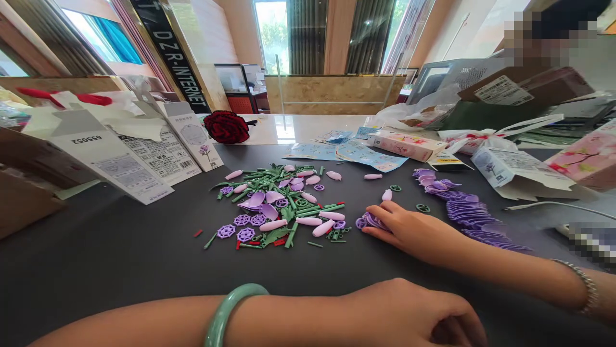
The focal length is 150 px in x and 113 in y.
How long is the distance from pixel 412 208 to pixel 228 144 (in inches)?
24.83

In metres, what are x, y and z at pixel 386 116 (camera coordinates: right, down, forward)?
(0.429, -0.410, 0.812)

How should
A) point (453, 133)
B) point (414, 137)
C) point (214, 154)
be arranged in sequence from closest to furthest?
point (214, 154)
point (414, 137)
point (453, 133)

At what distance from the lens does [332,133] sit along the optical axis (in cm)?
68.5

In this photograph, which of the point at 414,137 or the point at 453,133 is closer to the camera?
the point at 414,137

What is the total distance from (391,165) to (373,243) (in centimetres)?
30.3

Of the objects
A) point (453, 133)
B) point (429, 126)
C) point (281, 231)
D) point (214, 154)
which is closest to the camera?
point (281, 231)

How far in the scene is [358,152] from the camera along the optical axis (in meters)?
0.510

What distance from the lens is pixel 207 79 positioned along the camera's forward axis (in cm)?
211.2

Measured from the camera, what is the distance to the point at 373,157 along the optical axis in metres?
0.472

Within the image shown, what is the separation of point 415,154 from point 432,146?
4.7 centimetres

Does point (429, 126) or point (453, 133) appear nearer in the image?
point (453, 133)

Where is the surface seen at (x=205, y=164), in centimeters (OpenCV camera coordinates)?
(-27.2, -3.3, 40.7)

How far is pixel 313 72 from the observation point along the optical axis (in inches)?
81.30

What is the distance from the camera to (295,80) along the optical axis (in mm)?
2010

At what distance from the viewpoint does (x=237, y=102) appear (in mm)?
2922

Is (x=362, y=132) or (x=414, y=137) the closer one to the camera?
(x=414, y=137)

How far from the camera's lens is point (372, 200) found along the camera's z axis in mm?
315

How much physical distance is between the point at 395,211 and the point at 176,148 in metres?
0.469

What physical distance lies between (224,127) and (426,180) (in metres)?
0.634

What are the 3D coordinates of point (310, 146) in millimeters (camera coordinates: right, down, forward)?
(14, -132, 554)

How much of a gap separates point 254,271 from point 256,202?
0.458 feet

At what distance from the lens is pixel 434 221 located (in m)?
0.203
